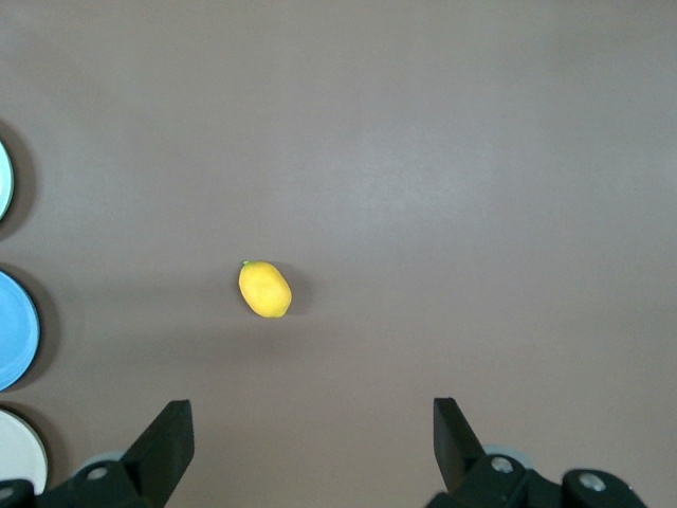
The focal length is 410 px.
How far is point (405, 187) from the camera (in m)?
0.606
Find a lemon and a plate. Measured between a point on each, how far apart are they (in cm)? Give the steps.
Lemon: at (264, 288), depth: about 55.0 cm
Plate: at (19, 327), depth: about 59.4 cm
Gap across the image: about 37.4 cm
Depth gap = 59.4 - 55.0 = 4.4 cm
Distance = sqrt(gap across the image^2 + depth gap^2) = sqrt(37.4^2 + 4.4^2) = 37.7 cm
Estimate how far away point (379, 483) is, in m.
0.642
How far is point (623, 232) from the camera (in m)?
0.619
